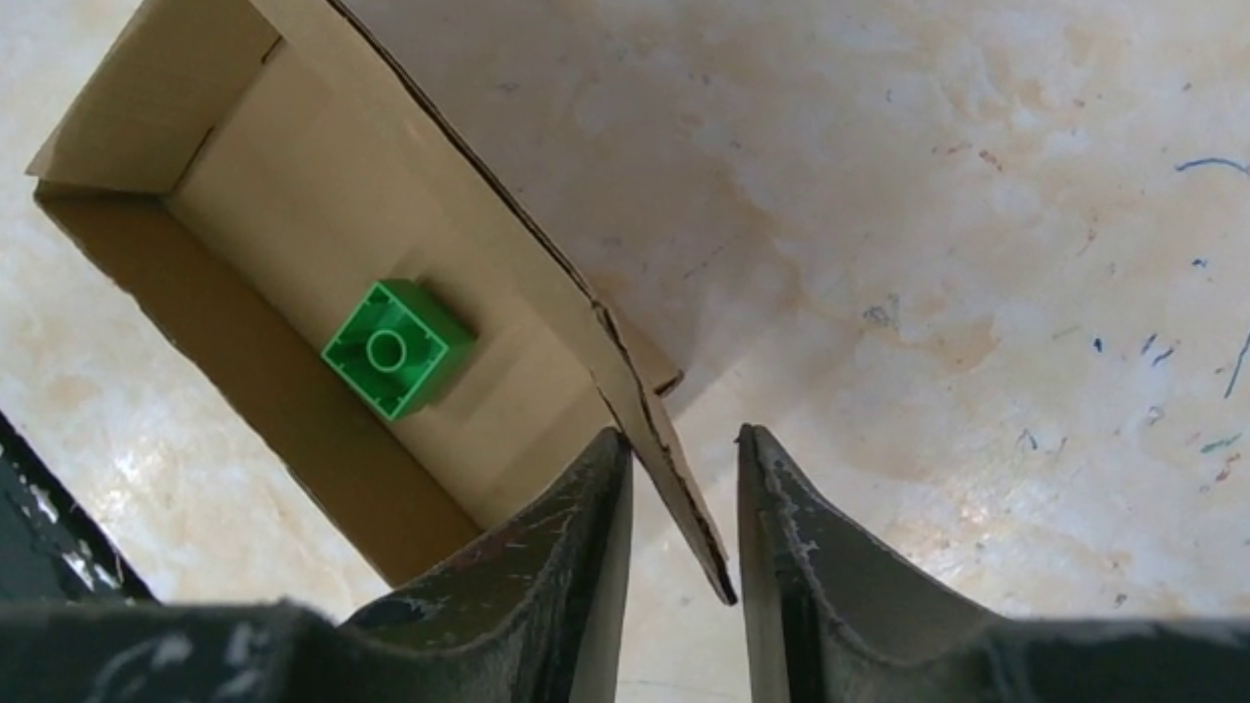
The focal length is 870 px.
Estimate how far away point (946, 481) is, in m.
0.262
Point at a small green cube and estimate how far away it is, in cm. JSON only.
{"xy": [397, 349], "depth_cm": 27.6}
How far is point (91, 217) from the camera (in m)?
0.266
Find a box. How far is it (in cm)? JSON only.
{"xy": [255, 169], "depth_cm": 29.6}
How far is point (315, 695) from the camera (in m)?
0.037
